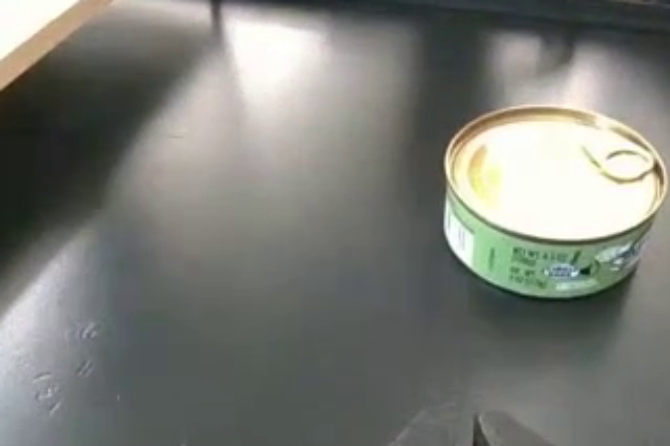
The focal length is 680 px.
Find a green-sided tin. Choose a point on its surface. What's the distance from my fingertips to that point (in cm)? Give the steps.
Where the fingertips would meet: at (469, 444), depth ~ 11.0 cm
Green-sided tin: at (557, 174), depth ~ 26.4 cm
Ahead = object depth - fingertip depth = 26.4 - 11.0 = 15.4 cm
Right of the fingertips ~ 4.9 cm
Down from the fingertips ~ -7.8 cm
Straight-line distance = sqrt(ahead**2 + right**2 + down**2) = sqrt(15.4**2 + 4.9**2 + (-7.8)**2) = 17.9 cm
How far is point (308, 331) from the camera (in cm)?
25.2
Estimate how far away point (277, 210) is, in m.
0.299
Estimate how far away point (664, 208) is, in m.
0.297
